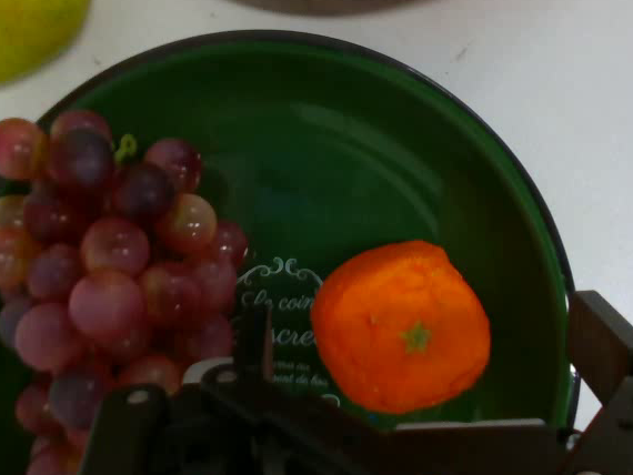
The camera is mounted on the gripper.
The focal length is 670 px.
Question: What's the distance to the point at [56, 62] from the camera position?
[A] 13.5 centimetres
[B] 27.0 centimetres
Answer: B

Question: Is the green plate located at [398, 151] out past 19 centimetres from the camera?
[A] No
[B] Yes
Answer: B

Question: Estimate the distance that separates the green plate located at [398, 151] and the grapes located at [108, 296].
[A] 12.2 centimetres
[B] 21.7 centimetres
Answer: A

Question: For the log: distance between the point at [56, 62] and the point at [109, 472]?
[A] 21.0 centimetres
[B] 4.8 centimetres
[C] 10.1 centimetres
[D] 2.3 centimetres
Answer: A

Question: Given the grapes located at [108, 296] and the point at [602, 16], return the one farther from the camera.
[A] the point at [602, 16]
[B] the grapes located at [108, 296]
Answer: A

